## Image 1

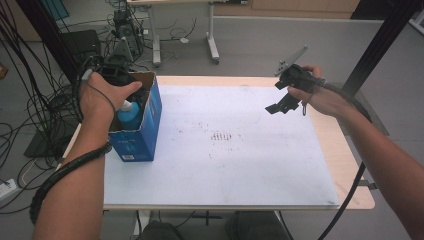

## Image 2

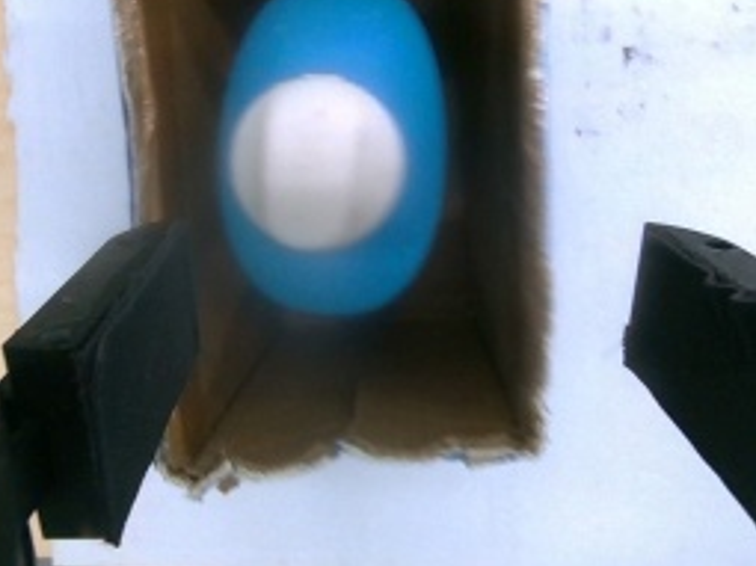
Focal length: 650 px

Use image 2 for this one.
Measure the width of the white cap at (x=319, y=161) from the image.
0.032 m
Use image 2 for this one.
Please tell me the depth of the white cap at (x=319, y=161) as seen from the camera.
0.117 m
